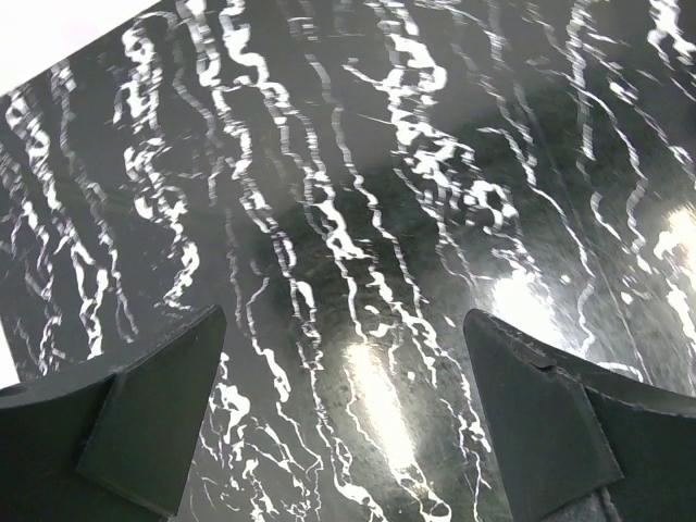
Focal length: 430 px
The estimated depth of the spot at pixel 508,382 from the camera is 11.3 cm.
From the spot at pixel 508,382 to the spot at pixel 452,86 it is 32.7 cm.
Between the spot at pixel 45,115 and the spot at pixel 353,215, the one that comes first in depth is the spot at pixel 353,215.
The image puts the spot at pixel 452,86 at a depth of 37.4 cm.
